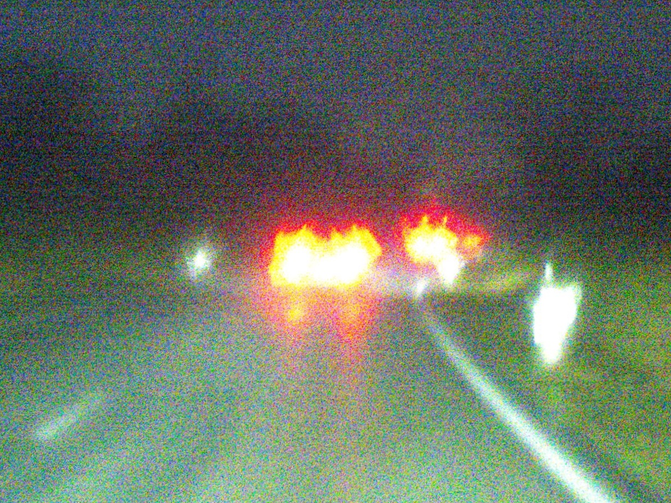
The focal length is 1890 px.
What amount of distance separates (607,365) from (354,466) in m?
9.76

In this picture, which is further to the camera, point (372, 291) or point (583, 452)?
point (372, 291)

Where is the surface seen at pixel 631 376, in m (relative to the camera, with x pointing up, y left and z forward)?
(-1.44, -3.42, 21.81)

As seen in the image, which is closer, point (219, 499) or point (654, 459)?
point (219, 499)

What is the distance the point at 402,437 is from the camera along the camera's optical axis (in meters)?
14.2

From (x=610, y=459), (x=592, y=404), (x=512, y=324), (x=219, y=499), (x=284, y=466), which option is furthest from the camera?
(x=512, y=324)

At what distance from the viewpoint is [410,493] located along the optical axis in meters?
11.8

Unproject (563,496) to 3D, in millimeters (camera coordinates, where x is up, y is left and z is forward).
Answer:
(-1460, -1364, 11303)

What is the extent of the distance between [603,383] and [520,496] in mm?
9684

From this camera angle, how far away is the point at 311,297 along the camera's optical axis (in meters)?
44.7

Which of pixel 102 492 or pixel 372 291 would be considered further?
pixel 372 291

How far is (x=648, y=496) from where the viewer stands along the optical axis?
38.6 ft

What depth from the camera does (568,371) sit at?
2150 cm

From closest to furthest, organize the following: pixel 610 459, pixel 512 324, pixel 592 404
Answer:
pixel 610 459 → pixel 592 404 → pixel 512 324

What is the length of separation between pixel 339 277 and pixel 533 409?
2752 cm

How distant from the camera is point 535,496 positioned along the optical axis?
11.3 m

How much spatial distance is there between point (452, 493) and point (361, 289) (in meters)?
32.9

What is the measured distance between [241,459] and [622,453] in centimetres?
299

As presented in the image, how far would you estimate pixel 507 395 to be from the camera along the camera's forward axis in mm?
18626

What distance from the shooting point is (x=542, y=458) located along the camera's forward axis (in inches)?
518

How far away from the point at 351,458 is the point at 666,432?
11.4ft

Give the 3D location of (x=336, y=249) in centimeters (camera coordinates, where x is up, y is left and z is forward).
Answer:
(6, -1, 4471)

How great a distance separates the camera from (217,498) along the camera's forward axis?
1096cm
